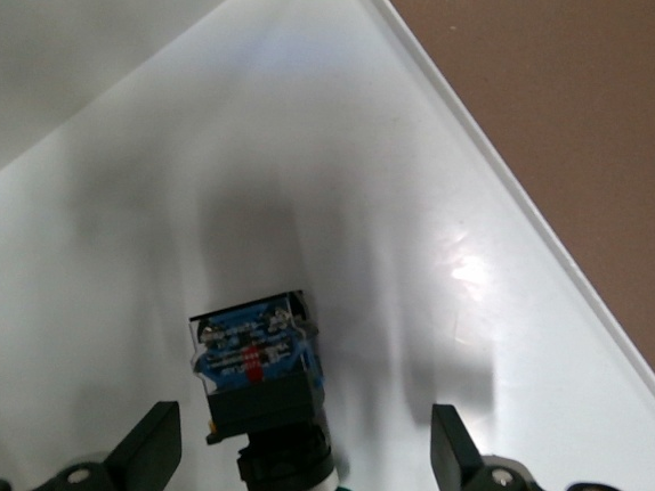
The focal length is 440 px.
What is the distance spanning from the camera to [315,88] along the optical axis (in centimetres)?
16.4

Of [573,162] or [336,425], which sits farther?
[573,162]

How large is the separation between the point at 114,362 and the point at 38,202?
0.07 metres

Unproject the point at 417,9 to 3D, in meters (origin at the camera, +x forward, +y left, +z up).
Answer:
(0.232, -0.047, 0.124)

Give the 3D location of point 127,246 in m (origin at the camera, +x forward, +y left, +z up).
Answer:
(0.172, 0.077, -0.001)

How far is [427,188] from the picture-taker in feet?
0.53

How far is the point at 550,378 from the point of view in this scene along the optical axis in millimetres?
157

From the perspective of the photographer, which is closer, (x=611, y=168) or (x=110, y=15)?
(x=110, y=15)

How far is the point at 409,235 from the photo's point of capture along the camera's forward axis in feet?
0.53

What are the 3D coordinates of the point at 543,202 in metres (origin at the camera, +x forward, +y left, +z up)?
(0.225, -0.112, 0.022)

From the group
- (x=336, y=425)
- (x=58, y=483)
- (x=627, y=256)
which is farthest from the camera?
(x=627, y=256)

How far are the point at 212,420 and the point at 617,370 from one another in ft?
0.47

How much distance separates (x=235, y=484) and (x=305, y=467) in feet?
0.17

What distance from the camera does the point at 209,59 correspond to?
0.17m

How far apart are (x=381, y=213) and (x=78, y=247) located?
0.12 metres

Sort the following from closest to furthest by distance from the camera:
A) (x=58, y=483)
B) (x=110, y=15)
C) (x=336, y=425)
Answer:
1. (x=58, y=483)
2. (x=110, y=15)
3. (x=336, y=425)

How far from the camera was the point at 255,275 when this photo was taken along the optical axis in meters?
0.17

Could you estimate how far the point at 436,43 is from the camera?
23.1 centimetres

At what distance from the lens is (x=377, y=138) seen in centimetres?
16.2

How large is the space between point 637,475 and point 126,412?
19.3cm

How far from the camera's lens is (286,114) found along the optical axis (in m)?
0.17

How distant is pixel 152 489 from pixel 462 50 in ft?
0.77
